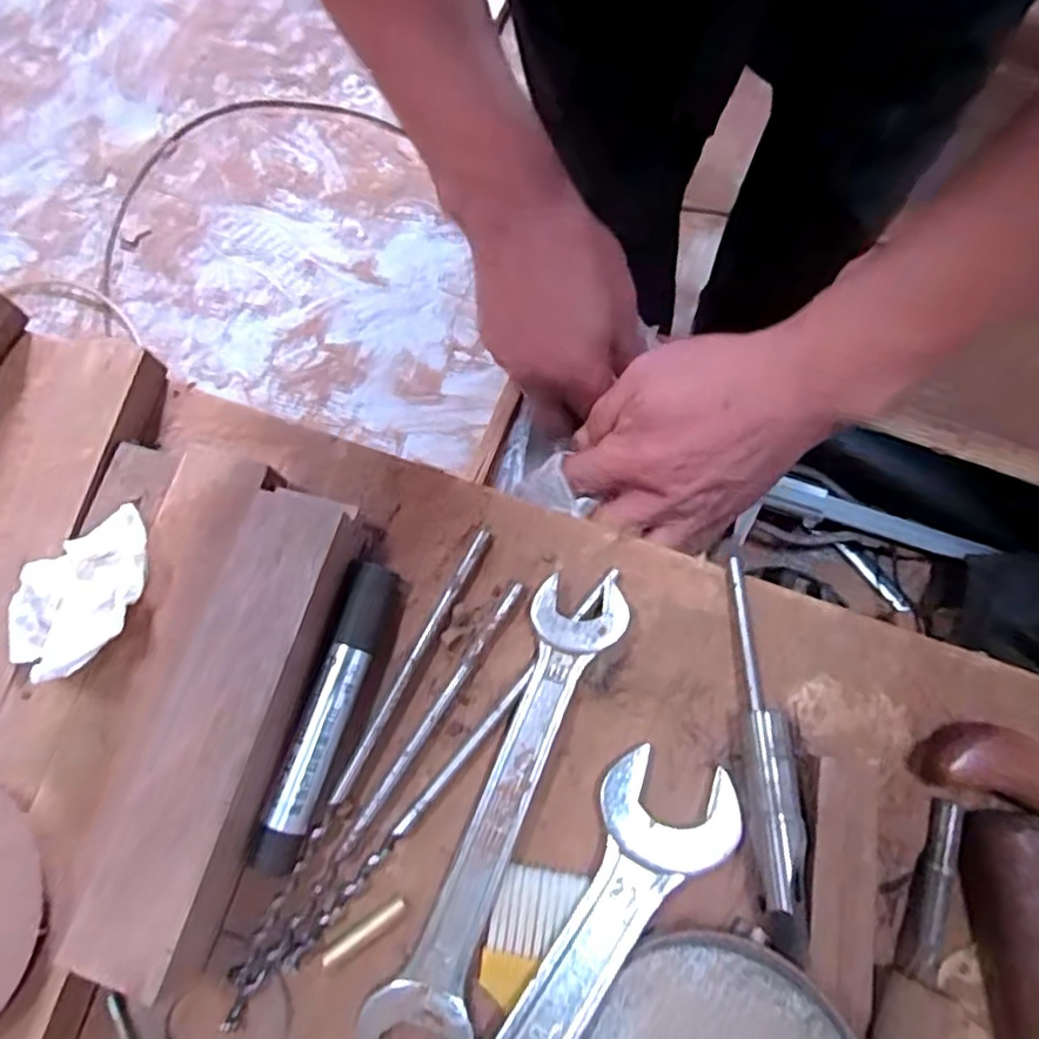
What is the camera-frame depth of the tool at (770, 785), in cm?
28.3
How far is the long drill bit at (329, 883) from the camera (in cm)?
29.4
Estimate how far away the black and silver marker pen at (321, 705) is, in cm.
29.6
